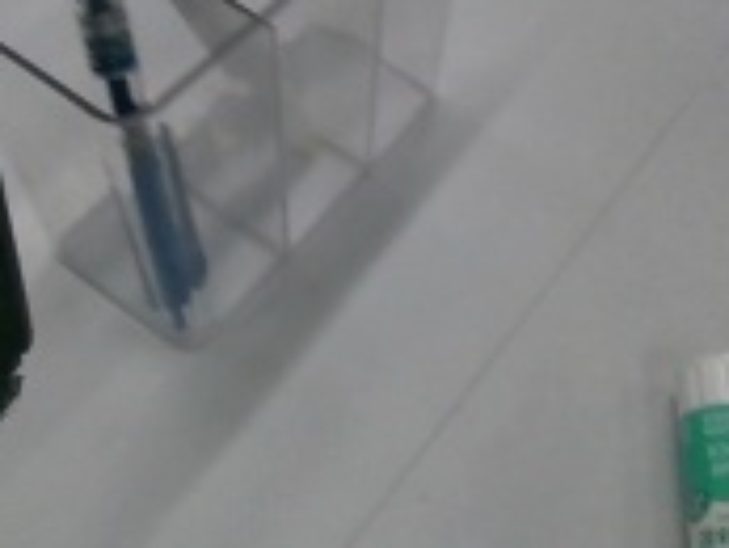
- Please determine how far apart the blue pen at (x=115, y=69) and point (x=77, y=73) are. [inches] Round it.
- 1 in
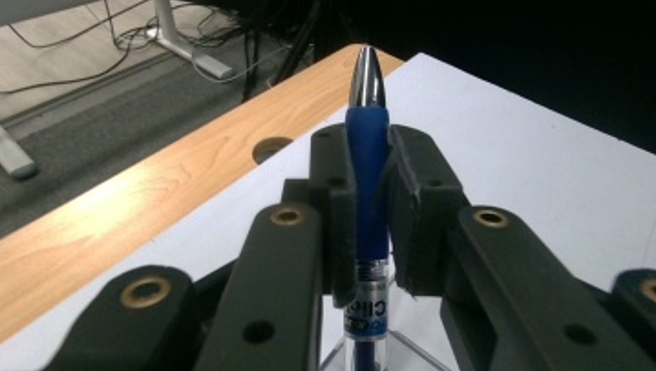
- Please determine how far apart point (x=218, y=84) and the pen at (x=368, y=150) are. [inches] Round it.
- 60 in
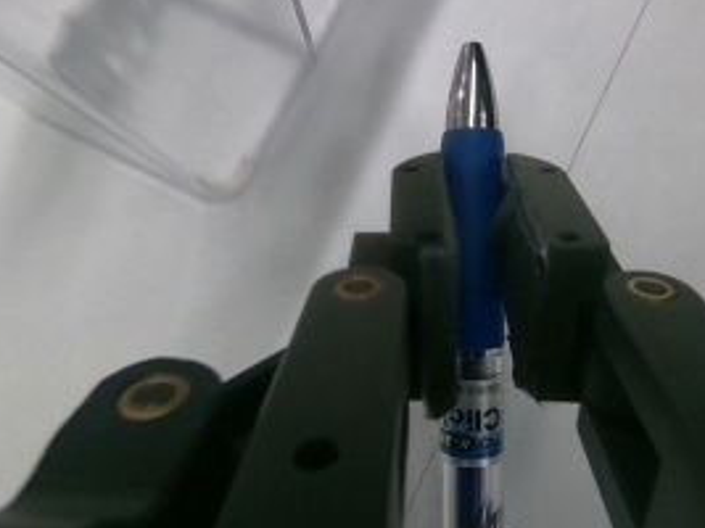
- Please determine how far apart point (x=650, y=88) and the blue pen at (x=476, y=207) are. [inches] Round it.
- 3 in
